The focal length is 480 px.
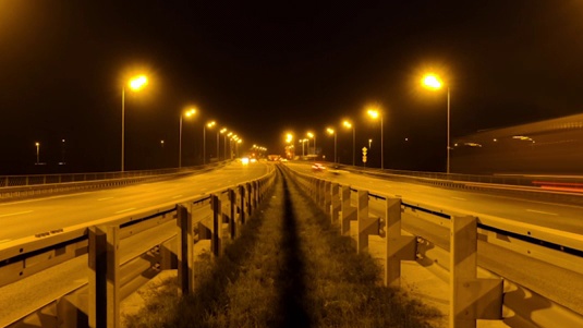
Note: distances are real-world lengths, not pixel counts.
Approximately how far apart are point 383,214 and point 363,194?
236 inches

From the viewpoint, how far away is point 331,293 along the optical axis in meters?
6.39

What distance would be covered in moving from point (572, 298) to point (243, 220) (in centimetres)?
826

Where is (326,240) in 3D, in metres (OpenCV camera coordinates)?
(0.79, 1.73, 10.96)

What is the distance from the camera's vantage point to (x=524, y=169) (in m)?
32.0

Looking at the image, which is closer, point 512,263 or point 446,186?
point 512,263

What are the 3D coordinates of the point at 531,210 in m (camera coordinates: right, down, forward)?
(10.04, 1.97, 20.56)

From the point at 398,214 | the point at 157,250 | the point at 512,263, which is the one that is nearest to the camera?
the point at 157,250

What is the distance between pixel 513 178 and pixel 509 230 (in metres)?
34.9

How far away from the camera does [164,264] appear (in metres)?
5.24

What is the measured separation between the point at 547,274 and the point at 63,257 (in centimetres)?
835

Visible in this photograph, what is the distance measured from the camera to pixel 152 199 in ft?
85.0

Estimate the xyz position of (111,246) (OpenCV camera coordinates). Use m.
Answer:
(-1.24, 0.57, 3.31)

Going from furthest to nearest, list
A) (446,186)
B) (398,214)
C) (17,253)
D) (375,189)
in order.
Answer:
(446,186) > (375,189) > (398,214) > (17,253)

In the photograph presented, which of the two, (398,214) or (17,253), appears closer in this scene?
(17,253)

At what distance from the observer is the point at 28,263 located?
2.69m

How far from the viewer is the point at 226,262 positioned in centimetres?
811

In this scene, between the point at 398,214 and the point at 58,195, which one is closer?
the point at 398,214

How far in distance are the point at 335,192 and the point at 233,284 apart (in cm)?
702

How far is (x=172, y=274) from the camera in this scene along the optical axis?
8.13 meters

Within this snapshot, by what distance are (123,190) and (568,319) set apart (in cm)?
3811

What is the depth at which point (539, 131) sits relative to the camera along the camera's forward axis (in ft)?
89.9

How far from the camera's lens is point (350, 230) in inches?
479
